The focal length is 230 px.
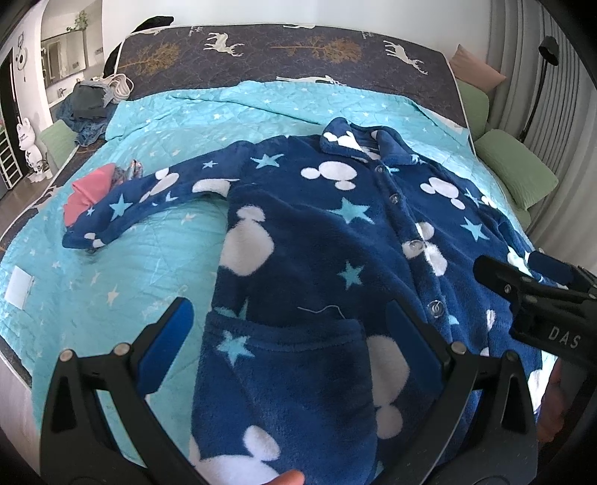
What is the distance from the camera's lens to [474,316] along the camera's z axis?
0.179m

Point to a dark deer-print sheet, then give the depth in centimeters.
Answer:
(299,49), 86.6 centimeters

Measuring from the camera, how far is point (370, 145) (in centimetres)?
44.1

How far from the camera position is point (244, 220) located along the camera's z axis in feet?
0.841

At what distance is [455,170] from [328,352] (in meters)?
0.626

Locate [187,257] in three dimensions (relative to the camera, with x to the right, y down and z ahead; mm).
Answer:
(-112, 23, 236)

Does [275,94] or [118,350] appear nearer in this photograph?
[118,350]

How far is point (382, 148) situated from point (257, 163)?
244mm

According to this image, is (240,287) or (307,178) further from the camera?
(307,178)

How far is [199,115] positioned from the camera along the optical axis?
75.1cm

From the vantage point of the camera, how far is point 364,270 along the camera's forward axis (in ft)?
0.670

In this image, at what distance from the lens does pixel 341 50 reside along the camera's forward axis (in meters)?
0.858

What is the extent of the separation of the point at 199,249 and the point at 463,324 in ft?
0.990

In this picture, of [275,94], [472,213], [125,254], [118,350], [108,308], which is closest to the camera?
[118,350]

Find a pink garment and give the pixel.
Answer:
(90, 194)

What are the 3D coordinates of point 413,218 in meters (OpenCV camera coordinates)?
(0.158, -0.024, 0.265)

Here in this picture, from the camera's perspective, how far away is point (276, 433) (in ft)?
0.370

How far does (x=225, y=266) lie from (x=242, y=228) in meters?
0.051

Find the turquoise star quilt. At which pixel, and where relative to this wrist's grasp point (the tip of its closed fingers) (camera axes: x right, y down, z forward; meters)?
(131, 269), offset (-0.194, 0.005, 0.102)

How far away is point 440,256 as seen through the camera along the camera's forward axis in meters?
0.226
